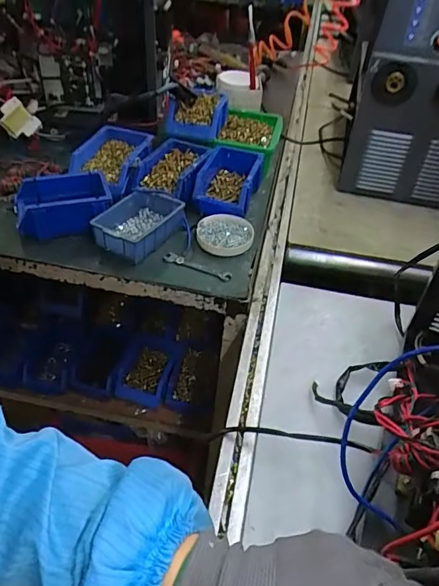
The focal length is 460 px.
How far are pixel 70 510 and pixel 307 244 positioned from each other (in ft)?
2.300

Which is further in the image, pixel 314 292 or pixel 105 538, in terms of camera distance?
pixel 314 292

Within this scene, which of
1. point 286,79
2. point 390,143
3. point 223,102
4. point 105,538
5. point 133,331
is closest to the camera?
point 105,538

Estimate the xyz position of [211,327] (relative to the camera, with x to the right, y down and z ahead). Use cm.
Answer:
(-2.1, 8.6, 117.2)

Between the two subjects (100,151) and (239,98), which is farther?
(239,98)

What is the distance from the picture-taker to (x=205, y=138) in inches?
39.92

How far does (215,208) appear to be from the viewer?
35.29 inches

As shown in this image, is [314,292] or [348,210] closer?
[314,292]

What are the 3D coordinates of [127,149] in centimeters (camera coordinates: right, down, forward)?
(-20.1, -31.2, 101.2)

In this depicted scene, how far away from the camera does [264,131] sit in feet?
3.679

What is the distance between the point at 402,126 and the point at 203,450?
79.3 cm

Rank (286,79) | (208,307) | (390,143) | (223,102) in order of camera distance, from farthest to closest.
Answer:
1. (286,79)
2. (223,102)
3. (390,143)
4. (208,307)

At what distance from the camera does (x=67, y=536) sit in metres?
0.277

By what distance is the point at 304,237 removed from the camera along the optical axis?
0.909 m

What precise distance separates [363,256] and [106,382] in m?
0.615

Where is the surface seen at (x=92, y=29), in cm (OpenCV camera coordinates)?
(-31.3, -64.8, 114.3)

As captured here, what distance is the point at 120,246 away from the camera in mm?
792

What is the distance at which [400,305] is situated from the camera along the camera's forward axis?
30.44 inches

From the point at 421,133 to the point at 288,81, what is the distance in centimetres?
82.0

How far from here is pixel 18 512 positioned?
0.279 m

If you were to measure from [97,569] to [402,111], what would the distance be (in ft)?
3.046

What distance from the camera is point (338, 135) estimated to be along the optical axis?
4.180ft

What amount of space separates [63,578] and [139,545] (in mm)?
52
